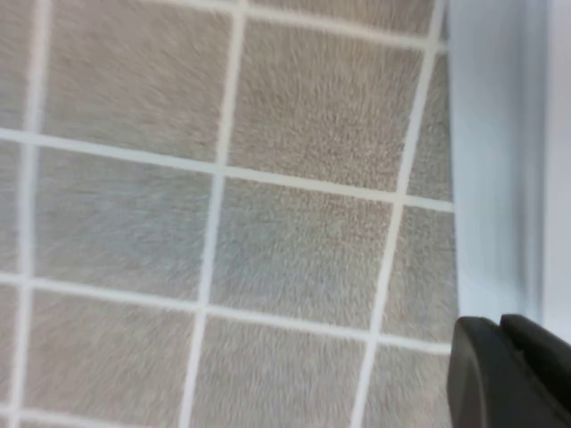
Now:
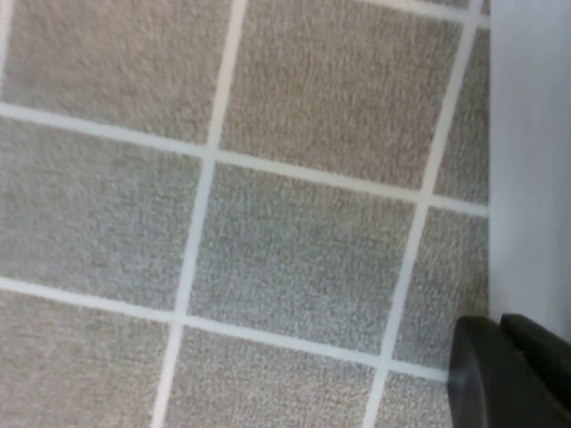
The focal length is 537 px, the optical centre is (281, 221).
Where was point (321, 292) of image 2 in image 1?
[319, 282]
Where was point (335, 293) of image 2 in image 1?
[330, 282]
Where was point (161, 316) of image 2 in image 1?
[188, 306]
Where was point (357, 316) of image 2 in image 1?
[349, 299]
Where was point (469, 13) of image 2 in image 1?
[429, 41]
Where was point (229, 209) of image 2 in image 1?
[238, 216]
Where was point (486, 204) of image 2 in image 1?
[451, 201]
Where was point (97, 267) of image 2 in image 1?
[132, 269]
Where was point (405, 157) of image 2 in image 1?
[382, 165]
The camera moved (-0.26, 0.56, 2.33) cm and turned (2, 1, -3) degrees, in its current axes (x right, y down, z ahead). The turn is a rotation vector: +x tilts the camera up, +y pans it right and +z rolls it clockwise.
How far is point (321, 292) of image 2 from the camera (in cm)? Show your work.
Match in image 1: (319, 282)
Lens distortion: small
With the camera's turn undone = (319, 282) rotated by (-2, -1, 3) degrees = (306, 303)
Parallax in x = 306 - 321 = -15 px
Pixels from centre = 306 - 281 = 25 px
Depth = (focal length × move right - pixels from centre × move ahead) / parallax = (537 × (-0.26) - 25 × 2.33) / (-15) = (-139.62 - 58.25) / (-15) = -197.87 / (-15) = 13.2 cm
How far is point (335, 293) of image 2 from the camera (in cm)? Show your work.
Match in image 1: (330, 282)
Lens distortion: small
With the camera's turn undone = (330, 282) rotated by (-2, -1, 3) degrees = (317, 303)
Parallax in x = 317 - 335 = -18 px
Pixels from centre = 317 - 281 = 36 px
Depth = (focal length × move right - pixels from centre × move ahead) / parallax = (537 × (-0.26) - 36 × 2.33) / (-18) = (-139.62 - 83.88) / (-18) = -223.5 / (-18) = 12.4 cm
